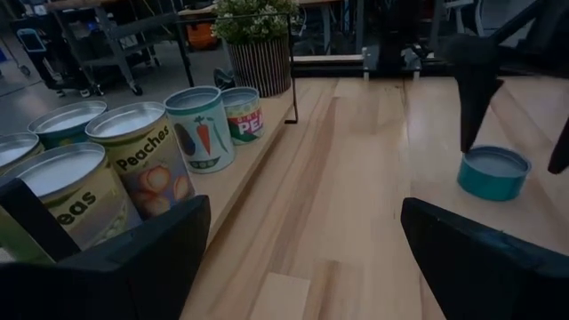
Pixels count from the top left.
[request] Tell me the sideways distance I'd have to cover to line up with the short teal can seen at (494,167). I need it in m. Just the number. Positive means right.
[reply] 0.228
[request] Where is the tall can seen at (240,98) vertically relative to where my hand is pointing, in the wrist camera image, in m? Just the number. Count down as positive.
[reply] -0.004
[request] Work out how far the gripper fingertips are from the tan can seen at (69,176). I need it in m. Just the number.
[reply] 0.171
[request] Left or right: which way must the jaws travel to line up with the tall can seen at (240,98)?
[reply] left
[request] How far must the end effector move forward until its tips are level with the tall can seen at (240,98), in m? Just the number.
[reply] 0.306
